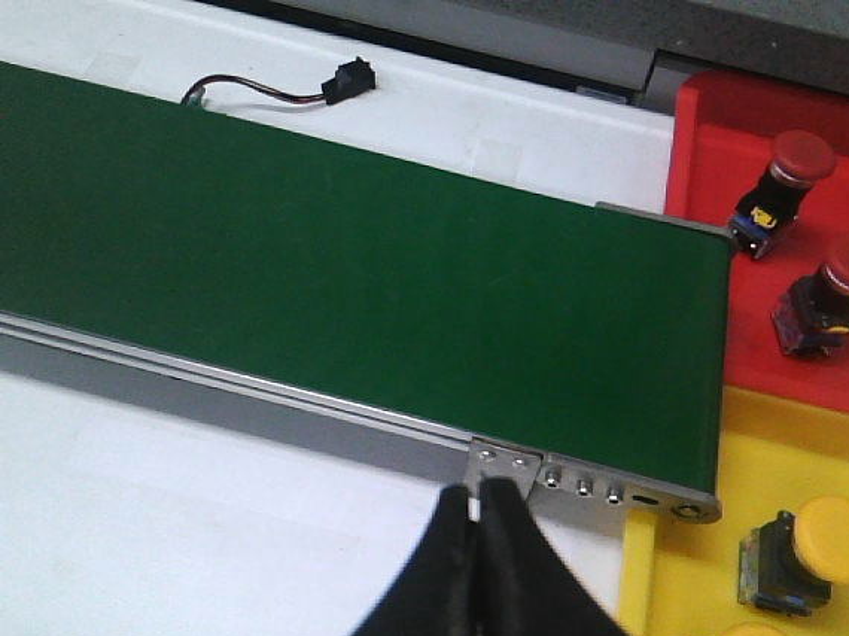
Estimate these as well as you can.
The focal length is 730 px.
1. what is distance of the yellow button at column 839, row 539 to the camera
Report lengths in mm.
The yellow button at column 839, row 539 sits about 309 millimeters away.
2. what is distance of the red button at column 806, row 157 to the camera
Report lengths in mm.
The red button at column 806, row 157 sits about 425 millimeters away.
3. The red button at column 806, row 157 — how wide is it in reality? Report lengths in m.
Probably around 0.035 meters.
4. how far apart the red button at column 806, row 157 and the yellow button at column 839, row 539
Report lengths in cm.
Just about 22.5 centimeters.
